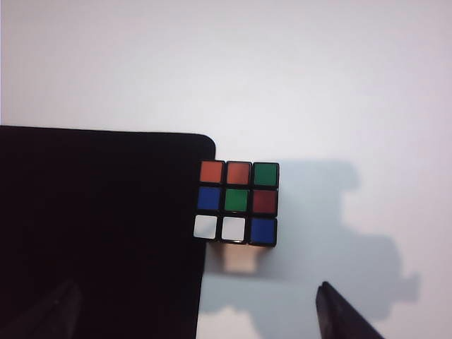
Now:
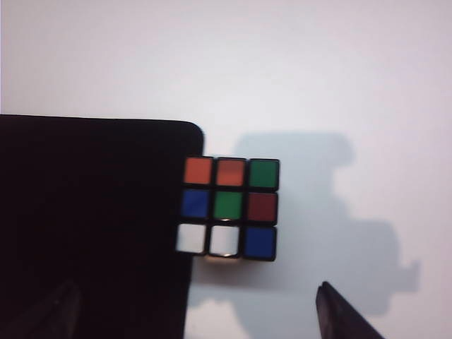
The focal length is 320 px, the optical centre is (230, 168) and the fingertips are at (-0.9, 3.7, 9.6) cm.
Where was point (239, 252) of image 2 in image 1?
[245, 239]
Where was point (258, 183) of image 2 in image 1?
[261, 182]
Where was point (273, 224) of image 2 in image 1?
[274, 216]
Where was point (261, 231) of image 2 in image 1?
[264, 221]
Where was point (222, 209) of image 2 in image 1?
[231, 203]
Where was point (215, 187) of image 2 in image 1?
[225, 185]
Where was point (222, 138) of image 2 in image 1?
[227, 151]
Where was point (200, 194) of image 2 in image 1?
[213, 191]
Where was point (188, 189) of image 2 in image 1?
[203, 187]
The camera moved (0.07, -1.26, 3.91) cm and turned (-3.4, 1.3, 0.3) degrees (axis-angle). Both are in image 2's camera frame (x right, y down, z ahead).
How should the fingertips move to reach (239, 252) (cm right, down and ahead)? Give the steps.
Match in image 1: (245, 239)
Lens distortion: small
Corrected for the turn = (245, 239) rotated by (3.4, -1.3, -0.3) degrees = (238, 219)
Shift in y = 219 - 252 = -33 px
Pixels from centre = 219 - 168 = 51 px
Depth = (focal length * move down - pixels from centre * move ahead) / shift = (320 * (-1.26) - 51 * 3.91) / (-33) = (-403.2 - 199.41) / (-33) = -602.61 / (-33) = 18.3 cm
Right of the camera = (x - centre x) * depth / focal length = (239 - 230) * 18.3 / 320 = 0.5 cm
Down from the camera = (y - centre y) * depth / focal length = (252 - 168) * 18.3 / 320 = 4.8 cm
From the fingertips = (right, down, depth) - fingertips = (0.5, 4.8, 18.3) - (-0.9, 3.7, 9.6) = (1.4, 1.1, 8.7) cm
Between the fingers? no
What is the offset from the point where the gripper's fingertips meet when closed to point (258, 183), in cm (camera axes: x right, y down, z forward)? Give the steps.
Match in image 1: (261, 182)
Lens distortion: small
Corrected for the turn = (261, 182) rotated by (3.4, -1.3, -0.3) degrees = (254, 163)
Shift in y = 163 - 183 = -20 px
Pixels from centre = 163 - 168 = -5 px
Depth = (focal length * move down - pixels from centre * move ahead) / shift = (320 * (-1.26) - (-5) * 3.91) / (-20) = (-403.2 - (-19.55)) / (-20) = -383.65 / (-20) = 19.2 cm
Right of the camera = (x - centre x) * depth / focal length = (258 - 230) * 19.2 / 320 = 1.7 cm
Down from the camera = (y - centre y) * depth / focal length = (183 - 168) * 19.2 / 320 = 0.9 cm
From the fingertips = (right, down, depth) - fingertips = (1.7, 0.9, 19.2) - (-0.9, 3.7, 9.6) = (2.6, -2.8, 9.6) cm
Between the fingers? no
